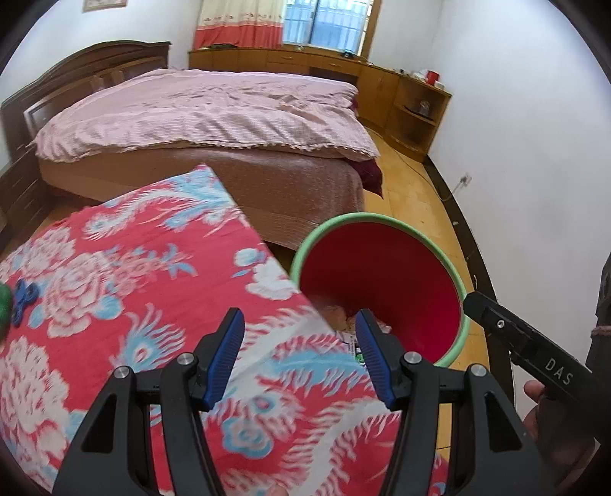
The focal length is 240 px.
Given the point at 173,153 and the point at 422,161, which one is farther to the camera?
the point at 422,161

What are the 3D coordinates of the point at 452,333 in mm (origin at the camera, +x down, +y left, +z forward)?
(105, -194, 248)

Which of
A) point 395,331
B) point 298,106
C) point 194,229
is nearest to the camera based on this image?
point 194,229

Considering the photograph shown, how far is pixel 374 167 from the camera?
668 mm

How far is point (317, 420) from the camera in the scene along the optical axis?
0.142 metres

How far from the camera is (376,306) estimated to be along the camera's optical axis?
1.522 feet

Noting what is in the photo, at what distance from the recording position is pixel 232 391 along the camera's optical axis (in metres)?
0.149

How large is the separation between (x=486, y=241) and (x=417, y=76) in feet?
6.933

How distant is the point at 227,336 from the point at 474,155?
68.94 inches

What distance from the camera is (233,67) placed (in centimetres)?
217.8

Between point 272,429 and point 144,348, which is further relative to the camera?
point 144,348

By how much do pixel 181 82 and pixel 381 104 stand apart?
203.7 cm

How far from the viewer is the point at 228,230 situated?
10.19 inches

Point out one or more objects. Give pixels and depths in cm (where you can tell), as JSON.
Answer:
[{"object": "red floral cloth", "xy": [115, 286], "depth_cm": 18.3}, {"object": "pink quilt", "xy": [214, 111], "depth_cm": 67.3}, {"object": "blue toy", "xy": [25, 296]}]

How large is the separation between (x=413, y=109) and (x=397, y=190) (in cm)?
118.2

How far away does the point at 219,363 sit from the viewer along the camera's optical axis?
78 millimetres

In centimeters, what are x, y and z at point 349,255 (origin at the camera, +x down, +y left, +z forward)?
(0.4, -7.5, 37.7)

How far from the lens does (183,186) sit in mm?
304
